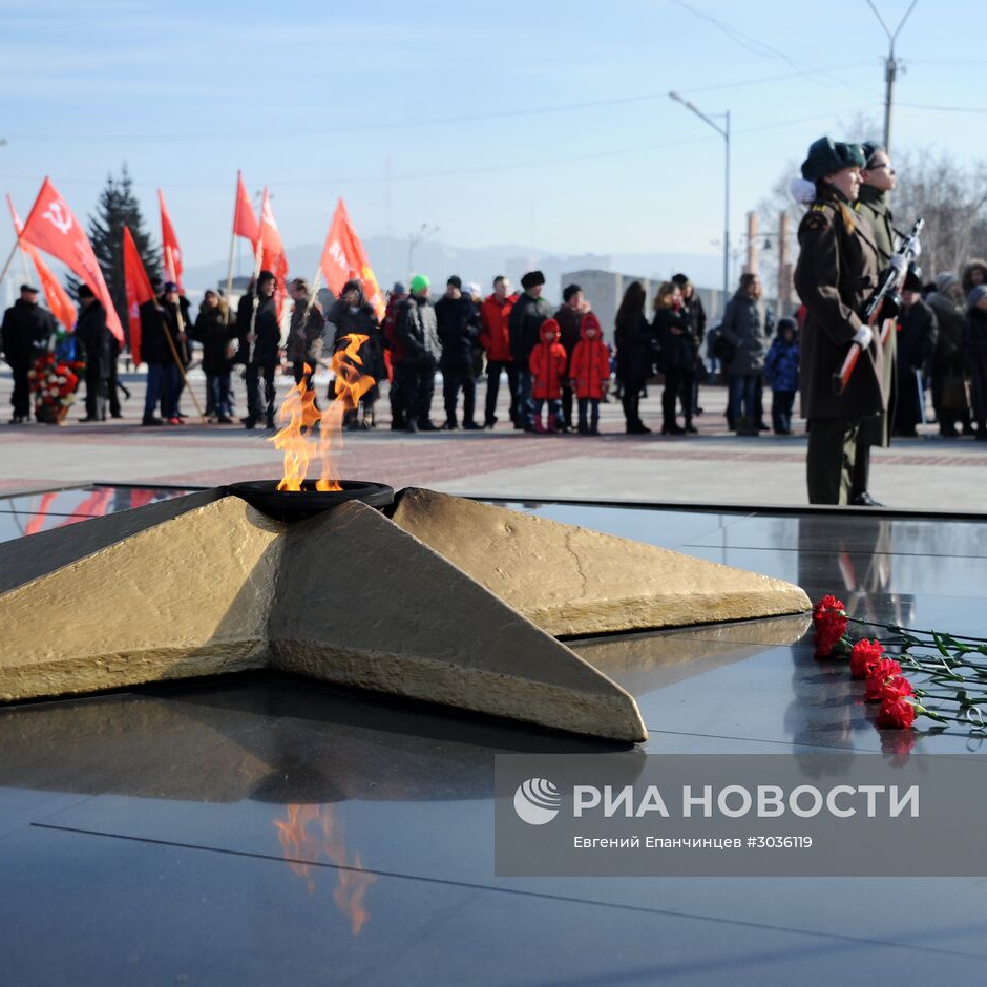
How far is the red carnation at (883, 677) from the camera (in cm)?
360.7
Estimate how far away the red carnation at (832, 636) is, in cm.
418.8
